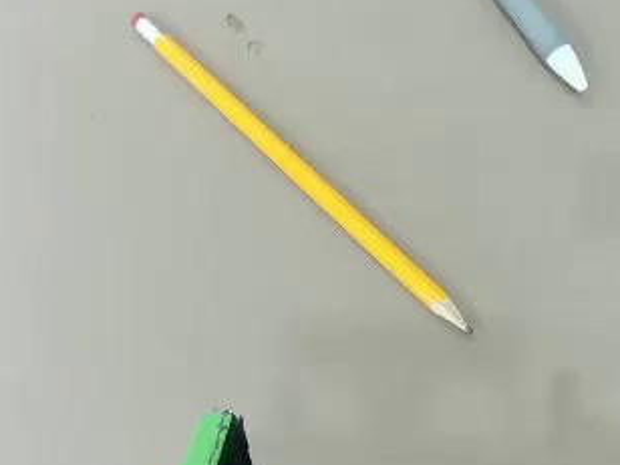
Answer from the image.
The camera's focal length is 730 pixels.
**Question:** Between pixel 158,296 and the yellow pencil at 300,176, how far is it? Reply in plain English.
**Answer:** Just about 75 millimeters.

**Question:** Pixel 17,67 — depth? Reply in plain English.
**Answer:** Depth: 314 millimeters.

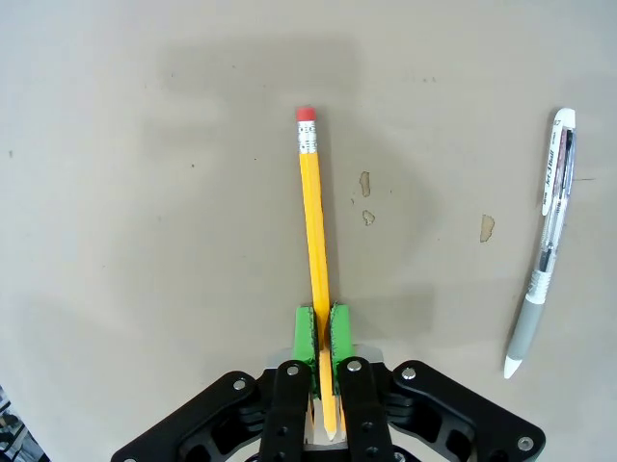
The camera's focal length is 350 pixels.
**Question:** Between the table at 145,241 and the yellow pencil at 314,221, how far is it? Reply in plain English.
**Answer:** Just about 81 millimeters.

**Question:** Pixel 41,217 — depth? Reply in plain English.
**Answer:** Depth: 151 millimeters.

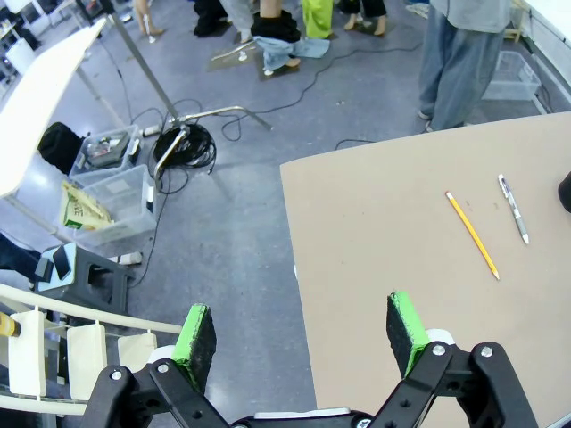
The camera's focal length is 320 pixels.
**Question:** Between the table at 401,268 and pixel 99,77, how far is it? Reply in plain English.
**Answer:** Just about 3631 millimeters.

**Question:** The table at 401,268 — depth? Reply in plain English.
**Answer:** Depth: 488 millimeters.

